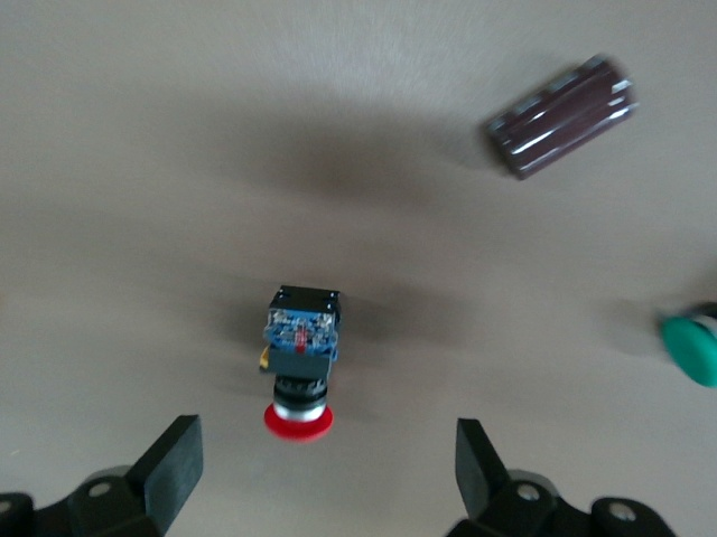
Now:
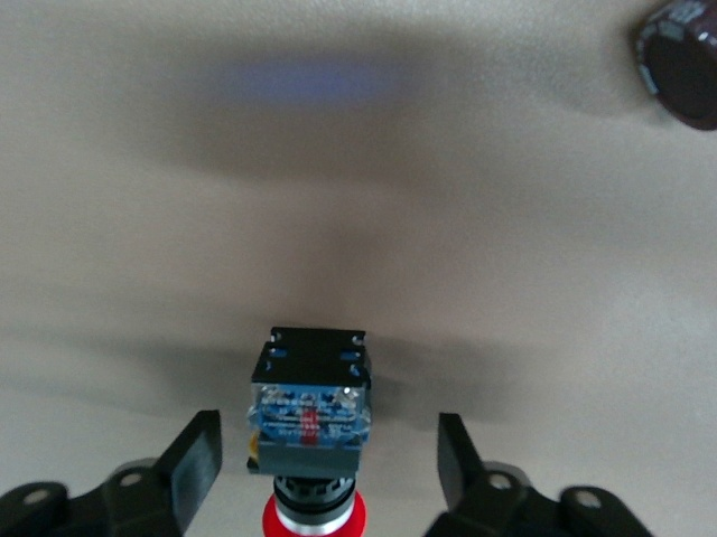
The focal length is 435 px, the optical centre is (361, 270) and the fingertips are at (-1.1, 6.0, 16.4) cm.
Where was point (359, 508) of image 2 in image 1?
[327, 413]
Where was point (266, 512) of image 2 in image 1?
[267, 410]
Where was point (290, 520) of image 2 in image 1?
[283, 407]
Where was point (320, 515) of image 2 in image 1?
[303, 404]
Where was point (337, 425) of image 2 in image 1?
[317, 339]
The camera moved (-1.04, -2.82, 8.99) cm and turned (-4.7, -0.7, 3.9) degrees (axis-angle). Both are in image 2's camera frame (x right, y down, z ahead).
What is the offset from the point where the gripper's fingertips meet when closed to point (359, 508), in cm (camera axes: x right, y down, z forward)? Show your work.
Same point in image 1: (327, 413)
Lens distortion: small
With the camera's turn undone = (327, 413) rotated by (4.7, 0.7, -3.9) degrees = (341, 376)
Disparity in y = 376 − 508 = -132 px
Pixels from centre = 376 − 270 = 106 px
Depth = (focal length × move down − pixels from centre × move ahead) / disparity = (435 × (-2.82) − 106 × 8.99) / (-132) = (-1226.7 − 952.94) / (-132) = -2179.64 / (-132) = 16.5 cm
Right of the camera = (x − centre x) × depth / focal length = (359 − 361) × 16.5 / 435 = -0.1 cm
Down from the camera = (y − centre y) × depth / focal length = (508 − 270) × 16.5 / 435 = 9.0 cm
From the fingertips = (right, down, depth) − fingertips = (-0.1, 9.0, 16.5) − (-1.1, 6.0, 16.4) = (1.0, 3.0, 0.1) cm
Between the fingers? no
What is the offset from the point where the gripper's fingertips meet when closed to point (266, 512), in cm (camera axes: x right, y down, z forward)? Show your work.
Same point in image 1: (267, 410)
Lens distortion: small
With the camera's turn undone = (267, 410) rotated by (4.7, 0.7, -3.9) degrees = (283, 377)
Disparity in y = 377 − 512 = -135 px
Pixels from centre = 377 − 270 = 107 px
Depth = (focal length × move down − pixels from centre × move ahead) / disparity = (435 × (-2.82) − 107 × 8.99) / (-135) = (-1226.7 − 961.93) / (-135) = -2188.63 / (-135) = 16.2 cm
Right of the camera ≈ -3.6 cm
Down from the camera ≈ 9.2 cm
From the fingertips = (right, down, depth) − fingertips = (-3.6, 9.2, 16.2) − (-1.1, 6.0, 16.4) = (-2.5, 3.2, -0.2) cm
Between the fingers? no
